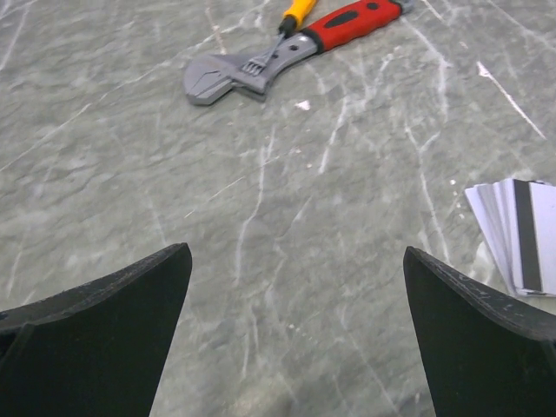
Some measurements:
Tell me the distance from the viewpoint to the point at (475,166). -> 0.285 m
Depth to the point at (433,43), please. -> 0.354 m
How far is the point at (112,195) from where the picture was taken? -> 0.276 m
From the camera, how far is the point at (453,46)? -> 0.353 m
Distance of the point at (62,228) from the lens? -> 0.265 m
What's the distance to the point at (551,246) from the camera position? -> 0.238 m
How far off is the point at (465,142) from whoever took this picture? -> 0.296 m
